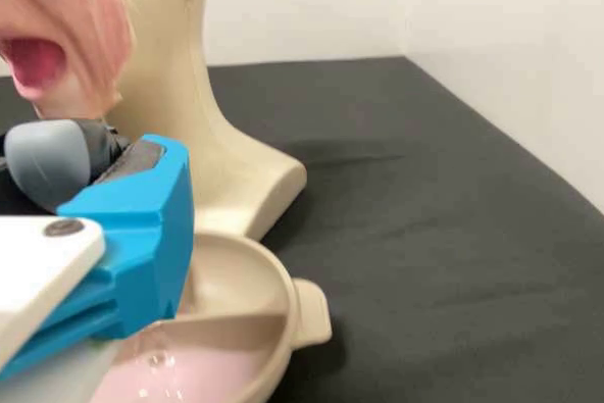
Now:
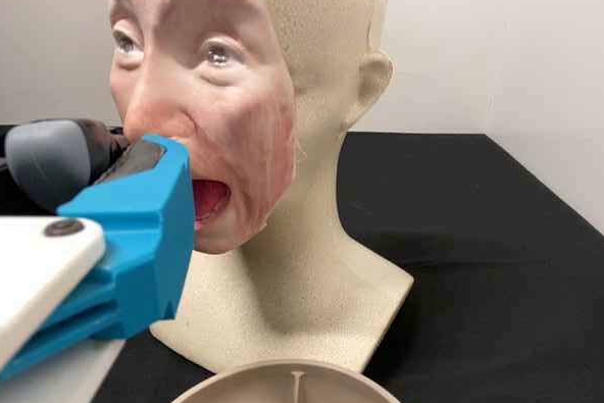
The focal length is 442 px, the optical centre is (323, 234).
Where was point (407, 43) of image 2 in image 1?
out of view
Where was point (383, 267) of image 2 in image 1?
[268, 152]
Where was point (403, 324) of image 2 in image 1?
[299, 210]
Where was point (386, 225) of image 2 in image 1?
[295, 136]
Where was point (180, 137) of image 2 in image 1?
out of view
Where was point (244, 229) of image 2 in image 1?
[95, 97]
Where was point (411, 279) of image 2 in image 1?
[299, 164]
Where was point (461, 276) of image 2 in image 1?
[359, 170]
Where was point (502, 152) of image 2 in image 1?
[417, 68]
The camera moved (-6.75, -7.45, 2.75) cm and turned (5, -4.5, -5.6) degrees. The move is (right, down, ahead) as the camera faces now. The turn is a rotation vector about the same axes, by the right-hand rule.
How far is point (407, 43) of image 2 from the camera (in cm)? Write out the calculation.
In image 1: out of view, so can't triangulate
Depth ≈ 100.8 cm
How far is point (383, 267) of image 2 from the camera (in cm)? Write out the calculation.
In image 1: (268, 152)
Lens distortion: small
Corrected for the turn = (268, 152) rotated by (-5, 4.5, 5.6) degrees = (310, 189)
Shift in y = 189 - 267 = -78 px
Pixels from centre = 189 - 234 = -45 px
Depth = (focal length * move down - pixels from centre * move ahead) / shift = (442 * (-7.45) - (-45) * 2.75) / (-78) = (-3292.9 - (-123.75)) / (-78) = -3169.15 / (-78) = 40.6 cm
